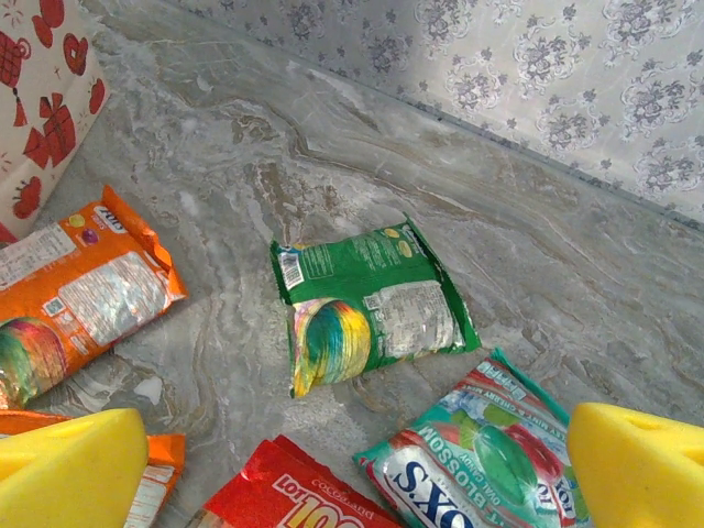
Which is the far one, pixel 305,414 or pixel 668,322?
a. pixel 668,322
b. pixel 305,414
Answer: a
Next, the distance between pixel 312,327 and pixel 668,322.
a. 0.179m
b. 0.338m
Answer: b
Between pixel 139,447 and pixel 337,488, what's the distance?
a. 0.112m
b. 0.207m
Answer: b
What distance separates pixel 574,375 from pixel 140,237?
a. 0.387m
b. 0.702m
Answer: a
